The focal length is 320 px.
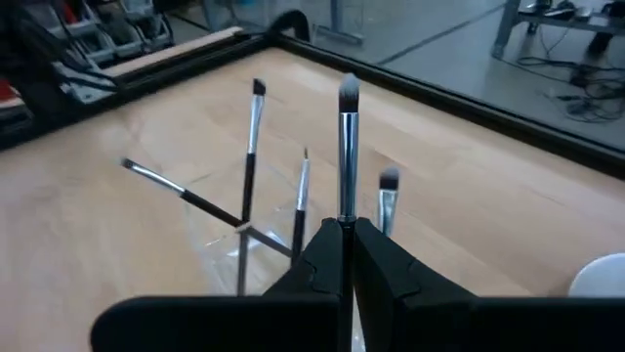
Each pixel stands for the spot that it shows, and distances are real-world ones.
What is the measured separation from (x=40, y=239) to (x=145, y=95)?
27.3 cm

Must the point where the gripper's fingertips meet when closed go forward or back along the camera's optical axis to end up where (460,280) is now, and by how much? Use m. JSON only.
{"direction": "forward", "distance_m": 0.115}

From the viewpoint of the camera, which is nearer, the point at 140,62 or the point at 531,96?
the point at 140,62

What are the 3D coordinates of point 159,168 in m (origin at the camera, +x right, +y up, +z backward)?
(-0.172, 0.010, -0.352)

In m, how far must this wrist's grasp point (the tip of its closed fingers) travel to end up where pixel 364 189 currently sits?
0.194

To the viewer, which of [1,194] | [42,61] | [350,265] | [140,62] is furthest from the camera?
[140,62]

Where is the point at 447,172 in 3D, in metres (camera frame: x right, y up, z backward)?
(0.129, 0.005, -0.306)

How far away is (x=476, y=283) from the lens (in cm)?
22.2

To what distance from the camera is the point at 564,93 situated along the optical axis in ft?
6.306

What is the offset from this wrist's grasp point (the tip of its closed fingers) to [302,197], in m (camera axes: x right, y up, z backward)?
(-0.017, 0.007, -0.075)

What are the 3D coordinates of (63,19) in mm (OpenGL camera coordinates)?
(-1235, 782, -1554)

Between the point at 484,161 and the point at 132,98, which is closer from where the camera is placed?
the point at 484,161

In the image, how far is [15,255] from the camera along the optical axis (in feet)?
0.910

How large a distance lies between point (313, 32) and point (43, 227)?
10.227 ft

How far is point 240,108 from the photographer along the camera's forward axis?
436 millimetres

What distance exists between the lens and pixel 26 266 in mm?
267

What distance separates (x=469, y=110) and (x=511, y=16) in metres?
2.477

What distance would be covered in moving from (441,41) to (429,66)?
1.675 ft

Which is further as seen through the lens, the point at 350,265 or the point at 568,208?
the point at 568,208

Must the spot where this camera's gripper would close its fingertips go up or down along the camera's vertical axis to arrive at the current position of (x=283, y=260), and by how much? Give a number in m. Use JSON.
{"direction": "down", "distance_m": 0.047}

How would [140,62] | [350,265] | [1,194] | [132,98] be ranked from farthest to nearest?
[140,62], [132,98], [1,194], [350,265]

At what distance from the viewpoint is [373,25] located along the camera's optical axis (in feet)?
10.084

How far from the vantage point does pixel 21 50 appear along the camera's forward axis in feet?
1.263

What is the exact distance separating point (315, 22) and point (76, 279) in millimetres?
3411

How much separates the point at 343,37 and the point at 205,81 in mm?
2687

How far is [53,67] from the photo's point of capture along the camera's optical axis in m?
0.414

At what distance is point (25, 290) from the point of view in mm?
250
